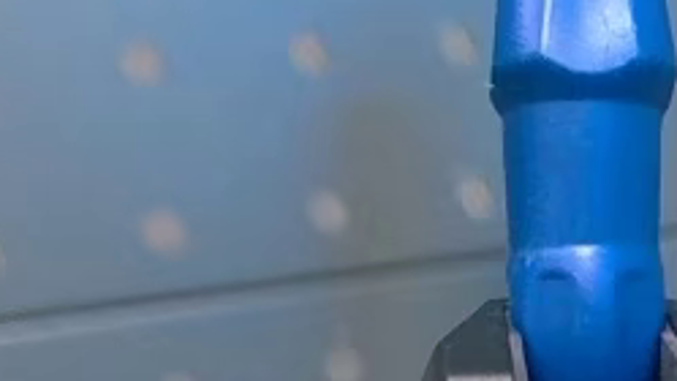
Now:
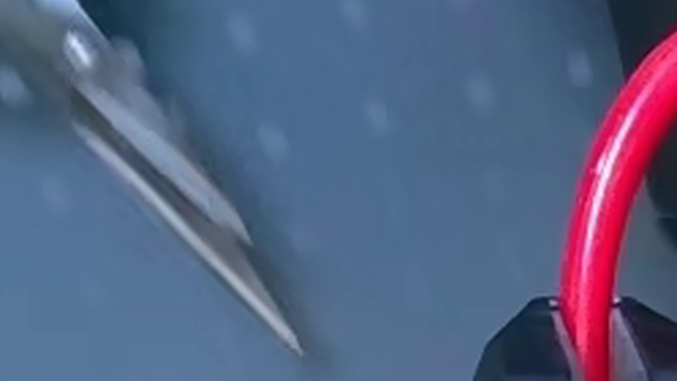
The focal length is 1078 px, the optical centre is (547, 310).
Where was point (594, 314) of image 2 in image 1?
moved
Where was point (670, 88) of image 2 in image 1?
moved
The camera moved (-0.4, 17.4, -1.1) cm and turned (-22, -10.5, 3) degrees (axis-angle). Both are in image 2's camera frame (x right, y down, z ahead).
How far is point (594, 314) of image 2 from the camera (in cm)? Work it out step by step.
Match in image 1: it moved, so can't triangulate
Depth by eye: about 12.7 cm
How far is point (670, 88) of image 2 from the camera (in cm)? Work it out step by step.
Match in image 1: it moved, so can't triangulate
Depth by eye: about 12.9 cm
